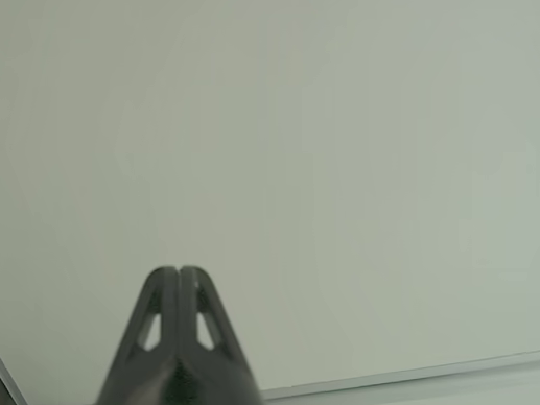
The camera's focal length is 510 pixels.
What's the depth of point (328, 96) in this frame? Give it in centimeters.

Roughly 65.2 centimeters from the viewpoint.

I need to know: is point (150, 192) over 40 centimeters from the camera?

yes

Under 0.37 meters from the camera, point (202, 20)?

no

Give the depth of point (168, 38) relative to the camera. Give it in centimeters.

Around 59.2 centimeters.

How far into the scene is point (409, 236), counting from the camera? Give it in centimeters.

Roughly 76.5 centimeters.

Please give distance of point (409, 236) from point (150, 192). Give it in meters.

About 0.372 meters.

